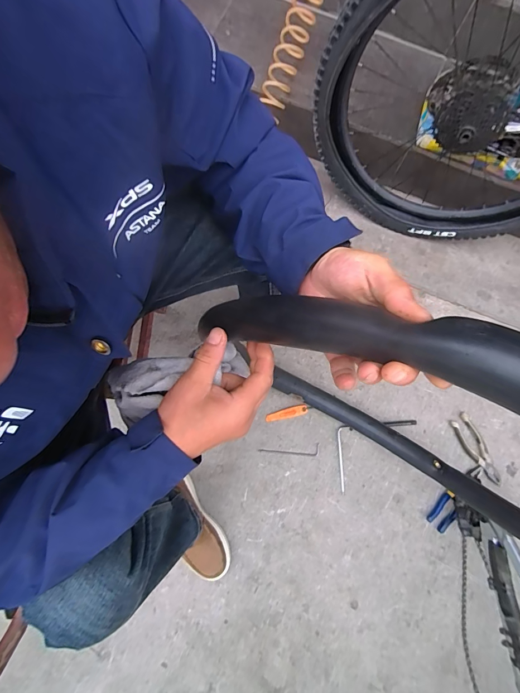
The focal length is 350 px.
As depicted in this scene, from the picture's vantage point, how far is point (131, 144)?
252mm

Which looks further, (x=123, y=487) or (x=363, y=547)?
(x=363, y=547)

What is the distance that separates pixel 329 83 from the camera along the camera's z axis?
0.71 meters

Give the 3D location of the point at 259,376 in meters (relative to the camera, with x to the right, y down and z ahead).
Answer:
(-0.001, 0.031, 0.358)

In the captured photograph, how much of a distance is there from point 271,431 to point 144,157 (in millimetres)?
736

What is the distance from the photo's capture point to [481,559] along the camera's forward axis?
84.0cm

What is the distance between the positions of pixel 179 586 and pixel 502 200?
4.151ft

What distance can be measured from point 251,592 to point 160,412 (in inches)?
28.75

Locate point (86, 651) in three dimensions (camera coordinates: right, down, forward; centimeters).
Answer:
(-39.7, 70.1, 79.3)

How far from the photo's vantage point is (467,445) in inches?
34.59

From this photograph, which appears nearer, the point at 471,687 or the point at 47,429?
the point at 47,429

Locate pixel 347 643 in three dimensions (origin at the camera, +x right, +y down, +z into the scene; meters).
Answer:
(0.208, 0.707, 0.823)

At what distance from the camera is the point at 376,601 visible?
0.84 meters

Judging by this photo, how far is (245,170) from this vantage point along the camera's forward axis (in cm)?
35.5

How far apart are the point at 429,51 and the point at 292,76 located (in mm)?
385

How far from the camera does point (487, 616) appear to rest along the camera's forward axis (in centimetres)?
84.8

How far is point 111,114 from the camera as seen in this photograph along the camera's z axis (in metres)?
0.23

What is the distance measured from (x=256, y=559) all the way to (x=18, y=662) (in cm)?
57.8

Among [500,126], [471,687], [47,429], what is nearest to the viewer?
[47,429]

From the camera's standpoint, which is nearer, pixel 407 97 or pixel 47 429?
pixel 47 429

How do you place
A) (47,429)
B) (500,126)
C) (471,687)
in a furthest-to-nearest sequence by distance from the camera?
(471,687), (500,126), (47,429)

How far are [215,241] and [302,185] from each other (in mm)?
150

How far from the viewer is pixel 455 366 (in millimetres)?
227
